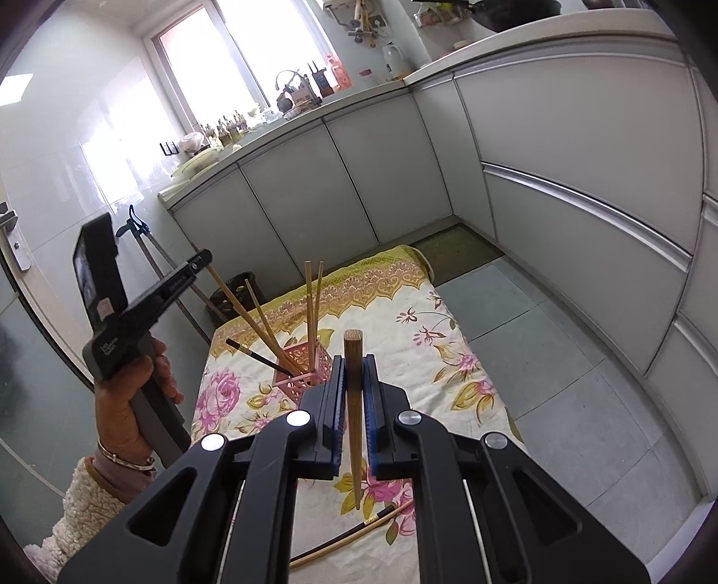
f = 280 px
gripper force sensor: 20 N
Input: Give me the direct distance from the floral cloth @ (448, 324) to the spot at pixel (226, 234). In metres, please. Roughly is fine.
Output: 1.08
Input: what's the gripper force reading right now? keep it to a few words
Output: 20 N
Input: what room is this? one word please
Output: kitchen
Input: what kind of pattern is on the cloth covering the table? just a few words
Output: pink flowers with leaves
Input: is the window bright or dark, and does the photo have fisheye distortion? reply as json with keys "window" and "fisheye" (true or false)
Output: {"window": "bright", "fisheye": true}
